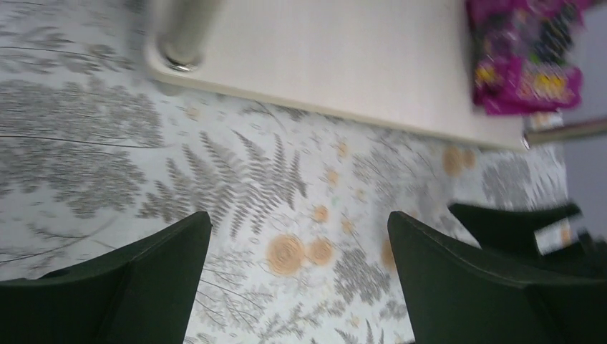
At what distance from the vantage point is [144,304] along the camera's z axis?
0.087 meters

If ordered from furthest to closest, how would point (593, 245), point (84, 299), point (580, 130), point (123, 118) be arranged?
point (580, 130) → point (593, 245) → point (123, 118) → point (84, 299)

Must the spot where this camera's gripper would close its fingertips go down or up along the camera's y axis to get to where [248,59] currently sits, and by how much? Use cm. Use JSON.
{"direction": "up", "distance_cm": 10.6}

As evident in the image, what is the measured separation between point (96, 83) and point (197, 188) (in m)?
0.112

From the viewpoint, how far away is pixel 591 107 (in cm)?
64.8

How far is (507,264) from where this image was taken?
81 millimetres

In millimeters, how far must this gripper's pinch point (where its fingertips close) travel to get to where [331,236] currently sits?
191

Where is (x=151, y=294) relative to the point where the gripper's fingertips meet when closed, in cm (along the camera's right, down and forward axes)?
(-4.3, 1.6, -5.9)

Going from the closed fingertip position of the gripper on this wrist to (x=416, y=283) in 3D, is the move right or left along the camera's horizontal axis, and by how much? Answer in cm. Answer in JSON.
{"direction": "right", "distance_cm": 4.4}

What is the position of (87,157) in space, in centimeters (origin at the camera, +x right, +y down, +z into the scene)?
(-16.4, -1.4, 23.0)

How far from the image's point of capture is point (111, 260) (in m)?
0.083

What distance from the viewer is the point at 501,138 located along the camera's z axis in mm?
396

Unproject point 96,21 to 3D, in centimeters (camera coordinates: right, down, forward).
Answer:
(-16.4, -12.1, 23.9)

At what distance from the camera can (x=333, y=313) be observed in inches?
12.78

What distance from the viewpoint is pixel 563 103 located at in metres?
0.365

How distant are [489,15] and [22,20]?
0.434m

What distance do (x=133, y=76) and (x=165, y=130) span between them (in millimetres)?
50

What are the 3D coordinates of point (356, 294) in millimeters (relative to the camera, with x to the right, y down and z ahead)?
(58, 133, 342)

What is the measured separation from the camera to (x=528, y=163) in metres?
0.553

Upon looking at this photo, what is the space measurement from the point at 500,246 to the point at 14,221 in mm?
446

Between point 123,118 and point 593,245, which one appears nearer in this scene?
point 123,118

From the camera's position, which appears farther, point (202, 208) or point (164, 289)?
point (202, 208)

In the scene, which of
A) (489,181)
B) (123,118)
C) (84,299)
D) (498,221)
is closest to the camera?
(84,299)

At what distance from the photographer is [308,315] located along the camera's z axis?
1.019ft

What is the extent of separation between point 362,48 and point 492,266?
255 mm

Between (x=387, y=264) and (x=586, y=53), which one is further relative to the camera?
(x=586, y=53)

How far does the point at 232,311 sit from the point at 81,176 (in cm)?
16.5
